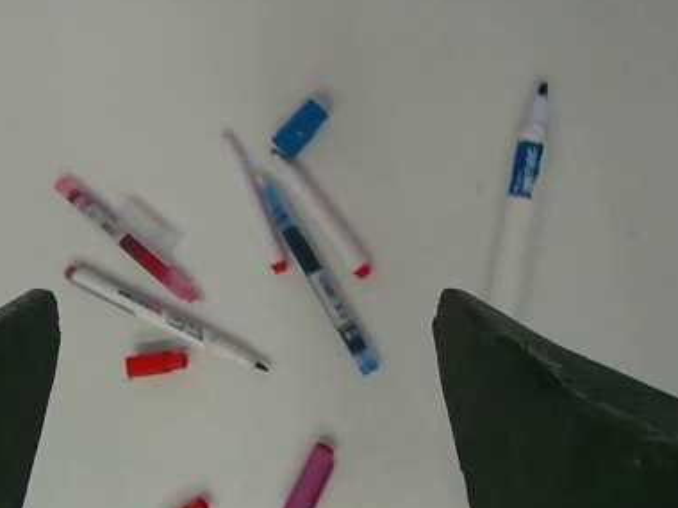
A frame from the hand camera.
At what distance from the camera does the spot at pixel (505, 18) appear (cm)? About 35.8 centimeters
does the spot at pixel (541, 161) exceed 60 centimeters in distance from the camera No
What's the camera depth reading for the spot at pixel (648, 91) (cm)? About 34.2 centimeters
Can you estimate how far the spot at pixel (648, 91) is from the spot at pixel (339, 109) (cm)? About 14.8 centimeters
